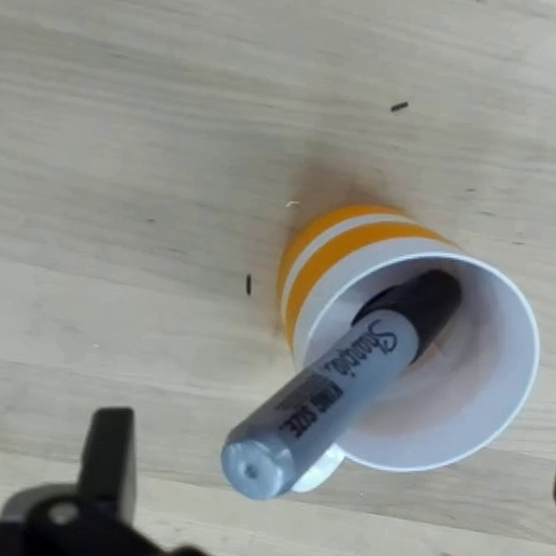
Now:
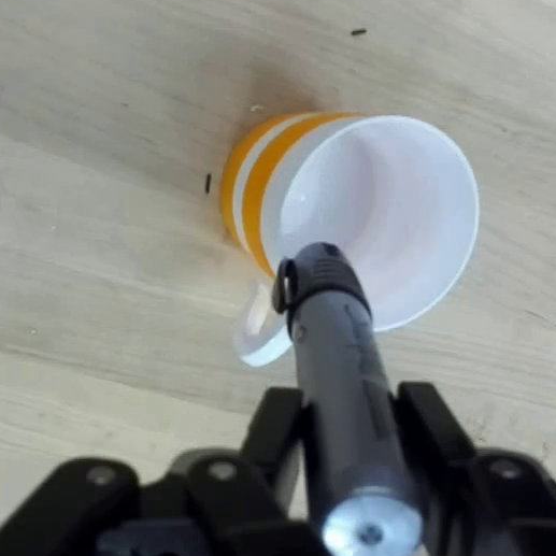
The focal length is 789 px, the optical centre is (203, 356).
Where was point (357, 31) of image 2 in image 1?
[398, 106]
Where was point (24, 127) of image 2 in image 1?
[55, 256]
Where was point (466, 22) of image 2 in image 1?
[532, 72]
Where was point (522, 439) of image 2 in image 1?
out of view
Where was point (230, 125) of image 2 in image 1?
[266, 224]
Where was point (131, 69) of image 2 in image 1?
[153, 185]
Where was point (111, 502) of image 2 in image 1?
on the gripper
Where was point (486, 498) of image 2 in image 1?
on the gripper
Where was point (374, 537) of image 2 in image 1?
on the gripper
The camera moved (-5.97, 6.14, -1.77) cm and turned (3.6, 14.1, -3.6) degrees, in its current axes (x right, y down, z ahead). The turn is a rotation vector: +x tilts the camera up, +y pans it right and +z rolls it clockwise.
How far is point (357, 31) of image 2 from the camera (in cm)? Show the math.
Match in image 1: (398, 106)
Lens distortion: small
With the camera's turn undone = (398, 106) rotated by (-3.6, -14.1, 3.6) degrees = (211, 173)
Disparity in x = 211 - 357 = -146 px
Pixels from centre = 211 - 203 = 8 px
Depth = (focal length × move right - pixels from centre × move ahead) / disparity = (789 × (-5.97) - 8 × (-1.77)) / (-146) = (-4710.33 - (-14.16)) / (-146) = -4696.17 / (-146) = 32.2 cm
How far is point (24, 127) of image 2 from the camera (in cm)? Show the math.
Match in image 1: (55, 256)
Lens distortion: small
With the camera's turn undone = (55, 256) rotated by (-3.6, -14.1, 3.6) degrees = (-153, 284)
Disparity in x = -153 - 24 = -177 px
Pixels from centre = -153 - 203 = -356 px
Depth = (focal length × move right - pixels from centre × move ahead) / disparity = (789 × (-5.97) - (-356) × (-1.77)) / (-177) = (-4710.33 - 630.12) / (-177) = -5340.45 / (-177) = 30.2 cm
